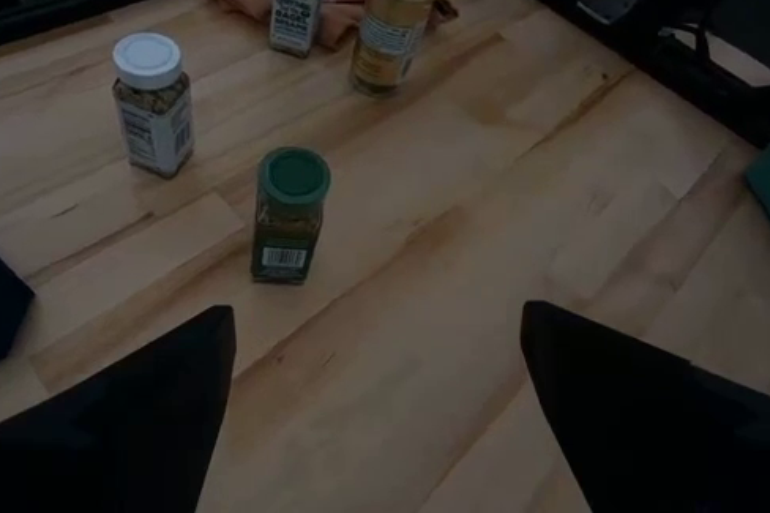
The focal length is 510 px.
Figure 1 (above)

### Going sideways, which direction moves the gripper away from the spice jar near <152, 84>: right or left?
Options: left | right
right

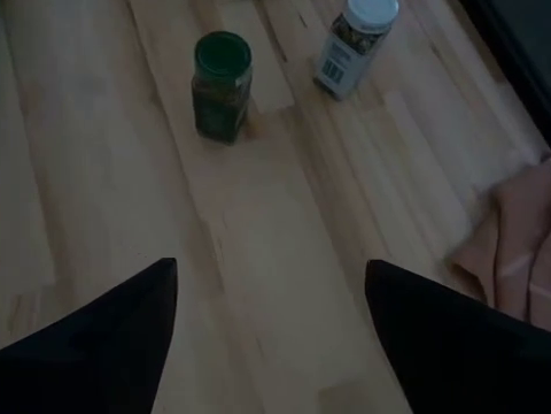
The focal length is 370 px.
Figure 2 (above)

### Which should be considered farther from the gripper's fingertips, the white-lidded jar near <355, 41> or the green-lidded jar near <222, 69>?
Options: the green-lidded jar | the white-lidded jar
the white-lidded jar

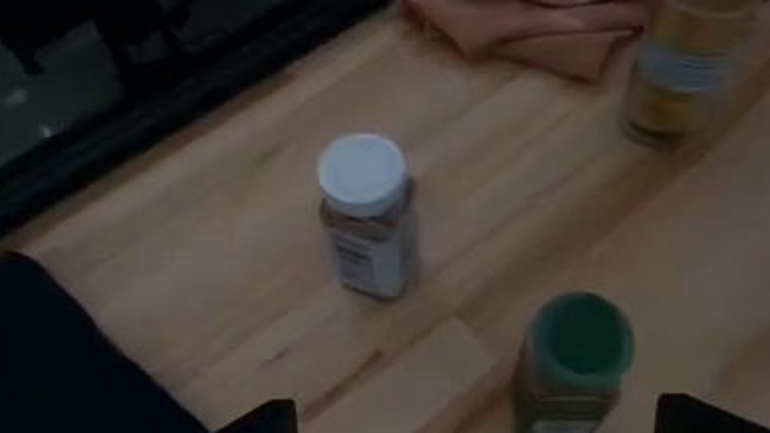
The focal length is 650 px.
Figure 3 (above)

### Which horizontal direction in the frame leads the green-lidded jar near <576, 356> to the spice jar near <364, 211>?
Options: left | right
left

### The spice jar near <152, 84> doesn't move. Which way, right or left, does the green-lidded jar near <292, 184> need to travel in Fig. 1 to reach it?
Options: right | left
left

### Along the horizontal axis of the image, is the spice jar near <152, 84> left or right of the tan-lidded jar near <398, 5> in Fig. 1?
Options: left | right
left

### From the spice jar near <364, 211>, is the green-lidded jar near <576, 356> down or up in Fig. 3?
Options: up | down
down

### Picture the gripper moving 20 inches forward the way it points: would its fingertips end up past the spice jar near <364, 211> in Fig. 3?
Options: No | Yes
Yes

